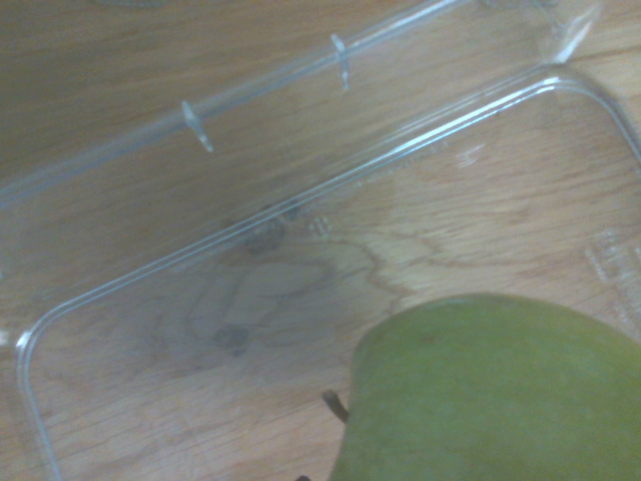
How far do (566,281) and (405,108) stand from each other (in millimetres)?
88

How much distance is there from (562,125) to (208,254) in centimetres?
14.1

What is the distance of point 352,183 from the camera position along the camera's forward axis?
22.7 centimetres

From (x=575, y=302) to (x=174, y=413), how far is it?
152 mm

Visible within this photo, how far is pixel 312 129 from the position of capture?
22.7 cm

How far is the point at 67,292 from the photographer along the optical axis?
0.733 ft

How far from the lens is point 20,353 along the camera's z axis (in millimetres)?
222

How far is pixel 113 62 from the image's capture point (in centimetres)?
22.1

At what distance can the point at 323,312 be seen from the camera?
223mm

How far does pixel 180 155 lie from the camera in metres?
0.226

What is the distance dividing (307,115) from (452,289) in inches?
3.31

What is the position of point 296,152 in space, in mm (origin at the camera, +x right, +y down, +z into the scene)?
(-9, -31, 227)

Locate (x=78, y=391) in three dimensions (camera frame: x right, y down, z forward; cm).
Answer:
(-8.7, 5.6, 21.9)

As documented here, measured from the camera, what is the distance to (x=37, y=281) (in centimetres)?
22.3

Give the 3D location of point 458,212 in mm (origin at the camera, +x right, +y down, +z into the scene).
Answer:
(51, -8, 227)

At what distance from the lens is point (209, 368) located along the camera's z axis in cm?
22.0

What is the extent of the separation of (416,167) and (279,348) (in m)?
0.084

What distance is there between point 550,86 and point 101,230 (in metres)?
0.175
